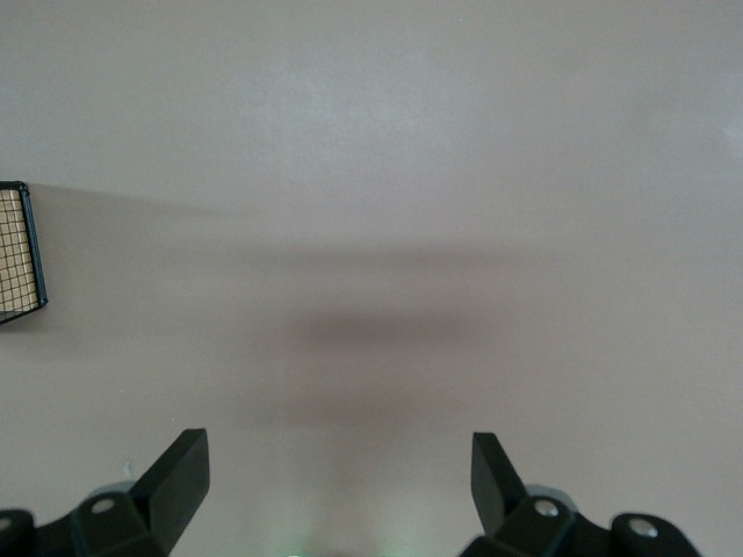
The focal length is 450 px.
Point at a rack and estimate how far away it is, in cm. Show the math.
Position in the image: (17, 255)
Edge pixels: (23, 182), (23, 315)
Apparent span = 315 - 182 = 133 px
Actual span ≈ 16.2 cm
Depth = focal length × actual span / apparent span = 450 × 16.2 / 133 = 54.8 cm
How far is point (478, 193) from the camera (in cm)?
55.4
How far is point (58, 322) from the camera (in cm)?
58.2
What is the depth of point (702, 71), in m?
0.527
